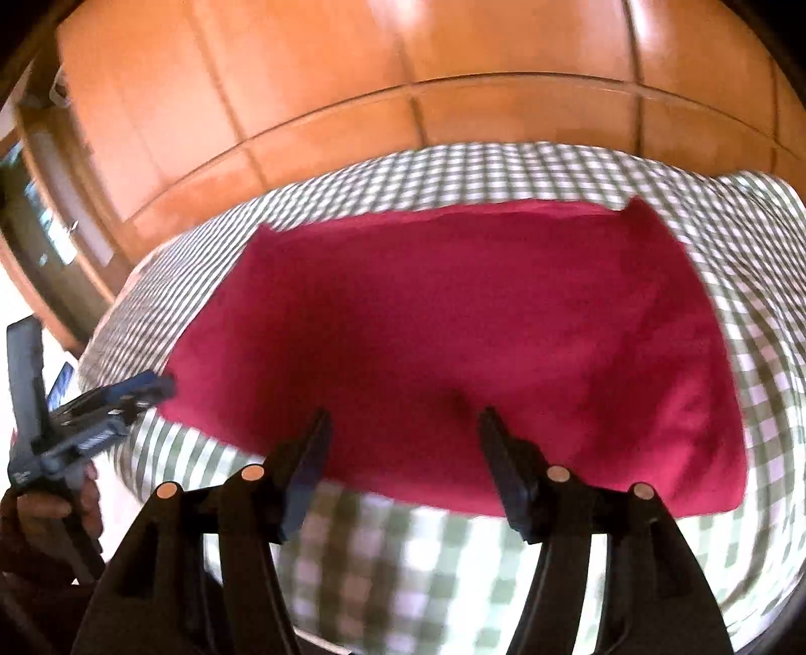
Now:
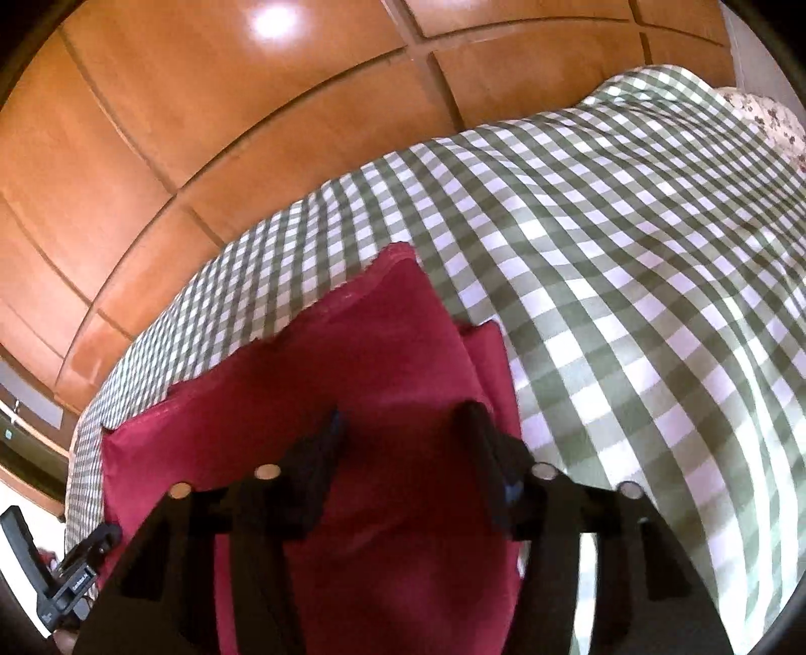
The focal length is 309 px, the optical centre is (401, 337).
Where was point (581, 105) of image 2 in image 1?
[720, 181]
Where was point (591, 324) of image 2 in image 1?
[723, 281]
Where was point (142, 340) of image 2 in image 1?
[289, 190]
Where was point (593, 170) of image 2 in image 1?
[723, 222]
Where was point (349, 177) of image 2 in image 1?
[567, 146]
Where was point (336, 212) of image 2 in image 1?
[558, 164]
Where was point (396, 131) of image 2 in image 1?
[597, 133]
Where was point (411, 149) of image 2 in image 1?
[615, 152]
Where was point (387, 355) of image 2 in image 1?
[642, 245]
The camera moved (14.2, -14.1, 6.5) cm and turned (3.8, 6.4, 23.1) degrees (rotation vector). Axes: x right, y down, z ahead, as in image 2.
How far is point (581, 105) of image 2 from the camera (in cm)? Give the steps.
Same point in image 1: (720, 181)
Lens distortion: too large to triangulate
Depth by eye ≈ 26.0 cm
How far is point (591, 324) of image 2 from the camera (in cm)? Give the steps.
Same point in image 1: (723, 281)
Lens distortion: too large to triangulate
Depth by eye ≈ 13.1 cm
